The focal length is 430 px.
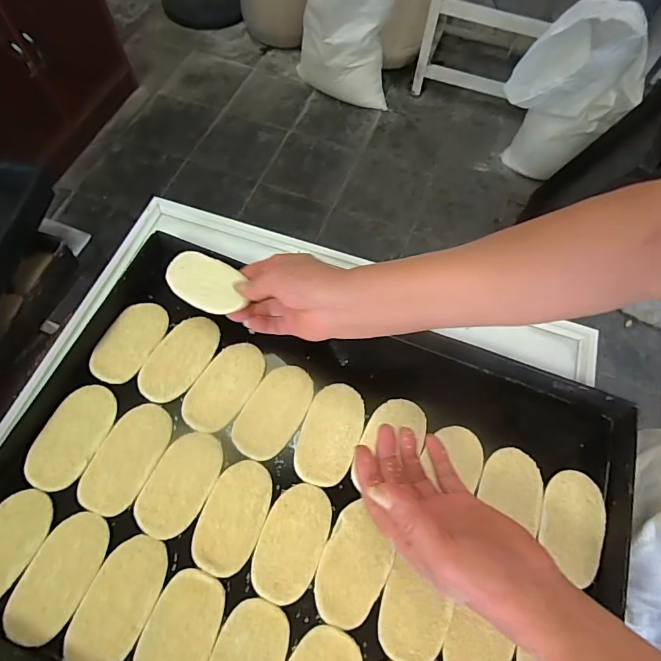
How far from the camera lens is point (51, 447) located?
0.437m

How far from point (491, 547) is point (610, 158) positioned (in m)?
1.534

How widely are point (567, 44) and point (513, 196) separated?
52.1cm

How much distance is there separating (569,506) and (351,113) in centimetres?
175.6

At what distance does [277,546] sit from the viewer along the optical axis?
1.332ft

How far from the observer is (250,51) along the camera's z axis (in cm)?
189.0

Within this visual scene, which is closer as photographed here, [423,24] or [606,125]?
[606,125]

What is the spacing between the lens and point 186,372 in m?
0.476

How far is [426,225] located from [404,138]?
437 millimetres

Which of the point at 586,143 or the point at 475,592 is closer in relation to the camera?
the point at 475,592

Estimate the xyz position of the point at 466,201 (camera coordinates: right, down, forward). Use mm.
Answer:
(518, -490, 1627)

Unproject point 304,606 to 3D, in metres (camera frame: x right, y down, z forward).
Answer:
(-0.024, 0.252, 0.392)

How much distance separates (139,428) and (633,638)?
441 mm

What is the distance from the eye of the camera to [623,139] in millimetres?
1352

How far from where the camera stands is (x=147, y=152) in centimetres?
162.4

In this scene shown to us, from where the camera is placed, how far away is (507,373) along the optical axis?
0.480 metres

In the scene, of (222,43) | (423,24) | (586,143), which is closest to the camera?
(586,143)

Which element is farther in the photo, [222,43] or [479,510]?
[222,43]

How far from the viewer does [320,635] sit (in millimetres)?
376

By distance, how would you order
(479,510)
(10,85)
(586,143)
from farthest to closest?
(586,143) > (10,85) > (479,510)

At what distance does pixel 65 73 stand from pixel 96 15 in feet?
0.919

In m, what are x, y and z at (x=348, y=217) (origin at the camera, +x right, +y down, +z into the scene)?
(0.067, -0.415, 1.571)

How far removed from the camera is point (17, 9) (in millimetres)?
1203
